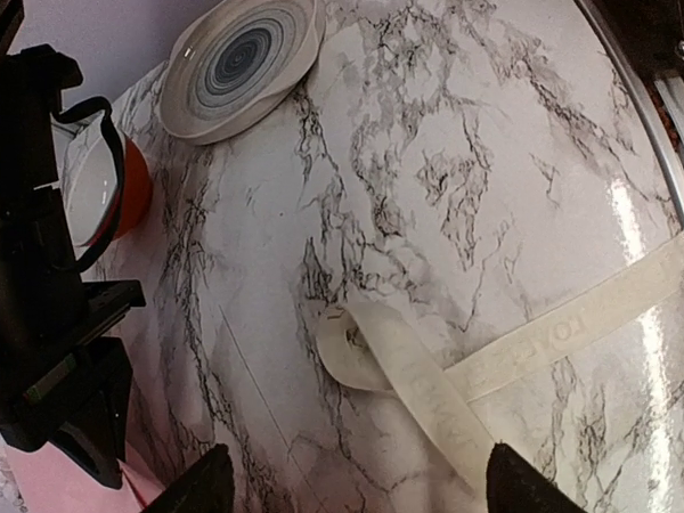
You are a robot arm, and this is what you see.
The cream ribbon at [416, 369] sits 19 cm from the camera.
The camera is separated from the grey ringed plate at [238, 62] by 32 cm.
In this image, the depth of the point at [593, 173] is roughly 17 cm.
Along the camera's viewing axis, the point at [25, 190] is 11 cm out.
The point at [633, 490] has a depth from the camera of 13 cm.
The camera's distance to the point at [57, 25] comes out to 38 cm.
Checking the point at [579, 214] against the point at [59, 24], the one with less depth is the point at [579, 214].
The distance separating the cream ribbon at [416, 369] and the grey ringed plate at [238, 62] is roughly 30 cm.
